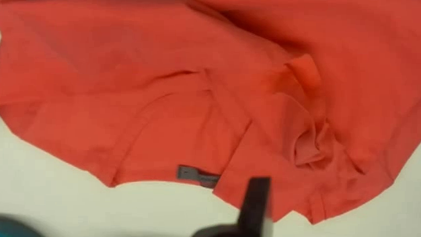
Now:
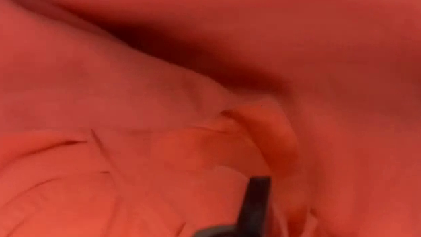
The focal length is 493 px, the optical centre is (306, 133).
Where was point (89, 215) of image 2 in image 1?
[194, 114]
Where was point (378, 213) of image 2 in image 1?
[363, 122]
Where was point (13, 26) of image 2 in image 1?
[185, 17]
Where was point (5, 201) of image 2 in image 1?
[146, 103]
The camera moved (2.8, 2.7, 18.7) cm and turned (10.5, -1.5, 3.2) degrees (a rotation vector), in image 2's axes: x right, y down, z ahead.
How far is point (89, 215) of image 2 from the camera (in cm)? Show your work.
Match in image 1: (194, 114)
Lens distortion: small
With the camera's turn undone = (194, 114) rotated by (-10.5, 1.5, -3.2) degrees = (208, 211)
Shift in x = 208 - 89 = 119 px
Pixels from centre = 208 - 306 = -98 px
Depth = (focal length * move right - pixels from centre * move ahead) / shift = (493 * 2.8 - (-98) * 18.7) / 119 = (1380.4 - (-1832.6)) / 119 = 3213 / 119 = 27.0 cm
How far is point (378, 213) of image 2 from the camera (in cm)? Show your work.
Match in image 1: (363, 122)
Lens distortion: small
With the camera's turn undone = (363, 122) rotated by (-10.5, 1.5, -3.2) degrees = (379, 210)
Shift in y = 210 - 213 = -3 px, too small to triangulate
Estimated depth: about 26.0 cm
